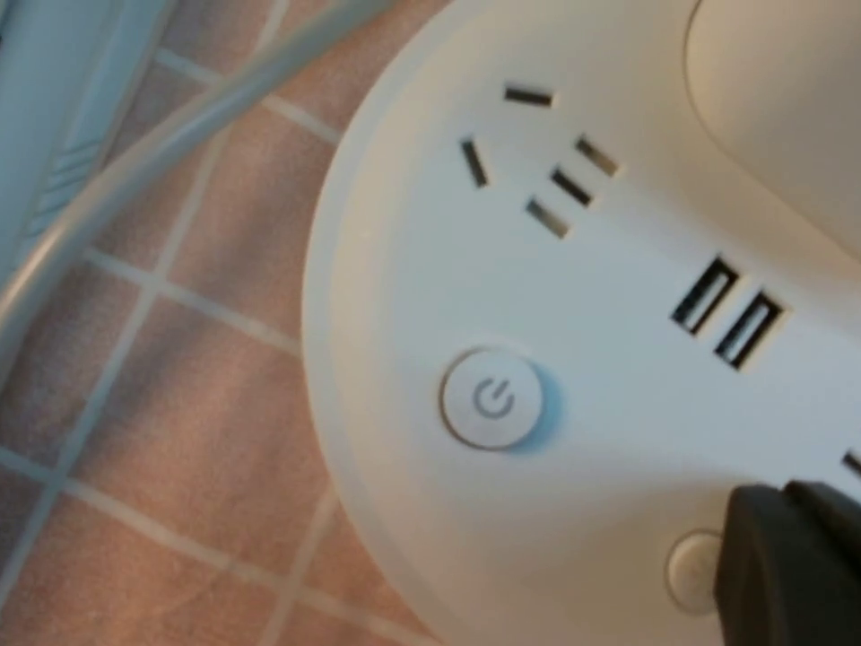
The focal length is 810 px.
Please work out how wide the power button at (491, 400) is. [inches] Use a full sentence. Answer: A grasp on the power button at (491, 400) requires a jaw opening of about 0.6 inches.
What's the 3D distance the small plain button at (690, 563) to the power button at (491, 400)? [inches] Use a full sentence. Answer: The power button at (491, 400) lies at a distance from the small plain button at (690, 563) of about 1.5 inches.
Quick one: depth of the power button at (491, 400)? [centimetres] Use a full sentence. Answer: The camera sees the power button at (491, 400) at a depth of 12.0 centimetres.
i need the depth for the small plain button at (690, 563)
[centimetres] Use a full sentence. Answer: Seen from the camera, the small plain button at (690, 563) lies at a depth of 12.1 centimetres.
